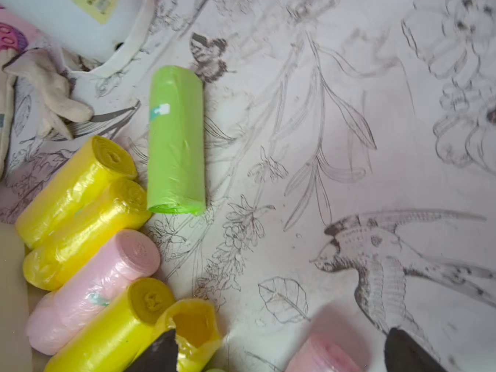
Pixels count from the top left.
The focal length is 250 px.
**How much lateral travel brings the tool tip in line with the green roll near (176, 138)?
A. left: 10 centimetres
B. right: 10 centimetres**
A.

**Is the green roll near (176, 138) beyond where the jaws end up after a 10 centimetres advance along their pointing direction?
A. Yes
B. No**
A.

